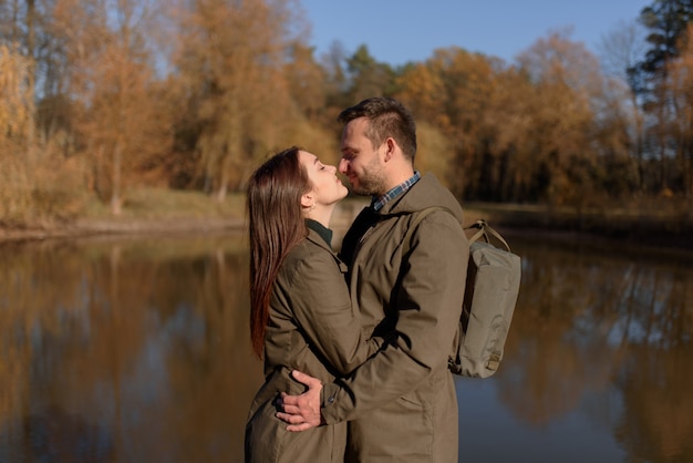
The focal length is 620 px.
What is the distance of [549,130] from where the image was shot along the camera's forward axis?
31766mm

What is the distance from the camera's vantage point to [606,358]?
8.01 meters

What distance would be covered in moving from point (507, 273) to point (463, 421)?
3.94 m

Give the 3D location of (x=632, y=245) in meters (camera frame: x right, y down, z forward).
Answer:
(10.94, 0.53, 23.78)

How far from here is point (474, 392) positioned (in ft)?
21.6

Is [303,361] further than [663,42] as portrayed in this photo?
No

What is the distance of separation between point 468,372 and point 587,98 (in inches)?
1200

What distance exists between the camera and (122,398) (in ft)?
19.9

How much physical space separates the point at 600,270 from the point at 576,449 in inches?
483

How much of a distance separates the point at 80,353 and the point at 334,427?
625 centimetres

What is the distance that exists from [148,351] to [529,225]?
25.1 meters

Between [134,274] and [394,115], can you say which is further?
[134,274]

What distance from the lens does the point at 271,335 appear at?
7.25ft

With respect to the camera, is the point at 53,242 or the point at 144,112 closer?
the point at 53,242

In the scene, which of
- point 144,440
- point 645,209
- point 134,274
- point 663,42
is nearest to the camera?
point 144,440

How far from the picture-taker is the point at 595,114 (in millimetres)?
29219

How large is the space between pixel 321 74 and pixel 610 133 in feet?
75.6

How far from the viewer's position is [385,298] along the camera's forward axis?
219 cm

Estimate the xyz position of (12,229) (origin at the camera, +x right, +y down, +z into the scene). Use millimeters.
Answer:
(-10305, -51, 19203)

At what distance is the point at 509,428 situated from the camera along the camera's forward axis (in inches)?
219

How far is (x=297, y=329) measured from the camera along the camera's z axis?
218 cm

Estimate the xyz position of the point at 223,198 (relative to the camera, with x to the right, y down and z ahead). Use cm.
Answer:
(-606, -160, 3053)

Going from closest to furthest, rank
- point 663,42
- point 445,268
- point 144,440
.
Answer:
point 445,268, point 144,440, point 663,42
